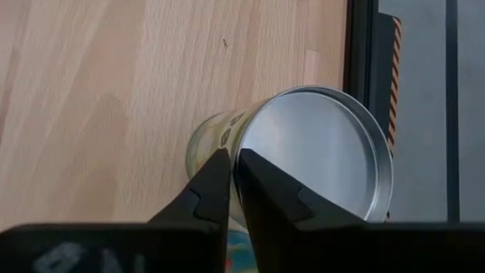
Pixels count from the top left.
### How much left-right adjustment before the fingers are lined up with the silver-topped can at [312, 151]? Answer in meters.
0.034 m right.

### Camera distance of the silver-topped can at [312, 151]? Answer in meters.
0.121 m.

